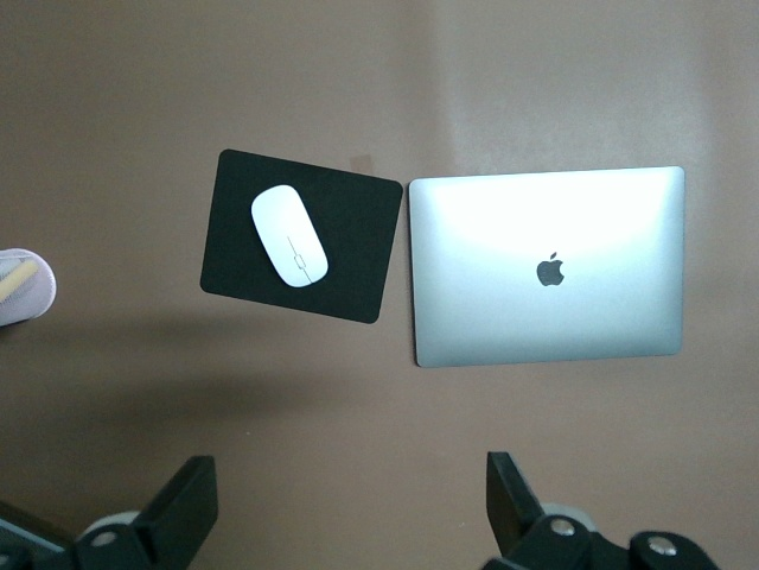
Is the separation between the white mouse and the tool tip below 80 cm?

Yes.

